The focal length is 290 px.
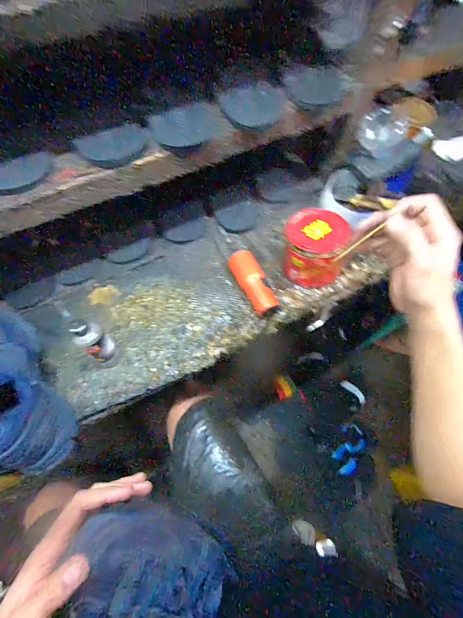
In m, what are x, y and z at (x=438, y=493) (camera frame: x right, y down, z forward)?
(0.243, 0.217, 0.336)

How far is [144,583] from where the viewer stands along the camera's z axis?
31.7 centimetres

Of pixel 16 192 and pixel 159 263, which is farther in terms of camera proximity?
pixel 159 263

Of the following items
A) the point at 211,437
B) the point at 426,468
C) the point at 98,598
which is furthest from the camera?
the point at 211,437

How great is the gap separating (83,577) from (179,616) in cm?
16.8

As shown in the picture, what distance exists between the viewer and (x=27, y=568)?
0.822 ft

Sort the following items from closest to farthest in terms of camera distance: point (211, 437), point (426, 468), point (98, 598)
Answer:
point (98, 598) → point (426, 468) → point (211, 437)

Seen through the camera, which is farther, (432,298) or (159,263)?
(159,263)

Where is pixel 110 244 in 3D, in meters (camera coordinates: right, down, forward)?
(-0.228, -0.122, 0.536)

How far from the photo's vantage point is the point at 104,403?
45.3cm

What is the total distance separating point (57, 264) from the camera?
0.490 meters

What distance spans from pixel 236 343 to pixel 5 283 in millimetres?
373

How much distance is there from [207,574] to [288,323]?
14.14 inches

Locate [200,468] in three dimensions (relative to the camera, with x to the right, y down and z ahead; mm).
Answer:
(-55, 281, 506)

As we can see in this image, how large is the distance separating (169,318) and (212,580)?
1.191 feet

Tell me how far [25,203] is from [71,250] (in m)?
0.118

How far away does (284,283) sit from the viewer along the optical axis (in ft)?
1.742

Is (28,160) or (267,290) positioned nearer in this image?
(28,160)

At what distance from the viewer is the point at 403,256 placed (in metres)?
0.316

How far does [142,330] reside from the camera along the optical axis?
1.647ft

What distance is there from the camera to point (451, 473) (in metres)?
0.331

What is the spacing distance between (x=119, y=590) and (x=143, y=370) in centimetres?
26.0

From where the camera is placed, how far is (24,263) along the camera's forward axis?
447 mm
